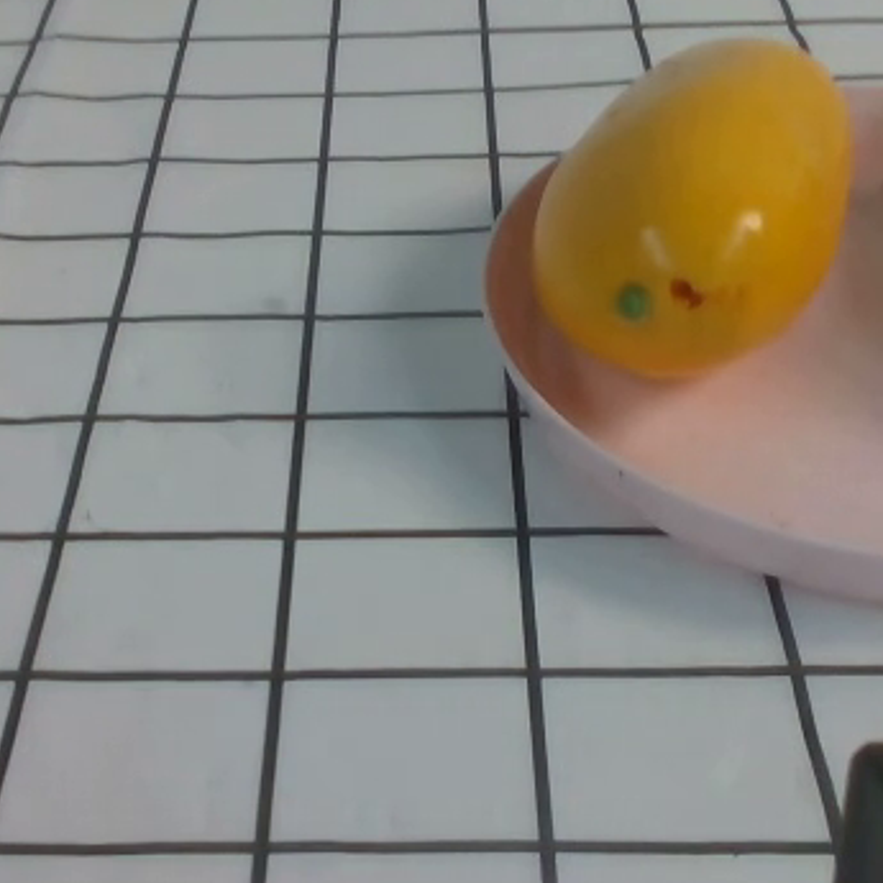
Hey, how wide's the fruit @ (689, 223)? Answer in millimeters. Number only.

59

Can u tell how long the fruit @ (689, 223) is
Answer in millimeters. Number only.

83

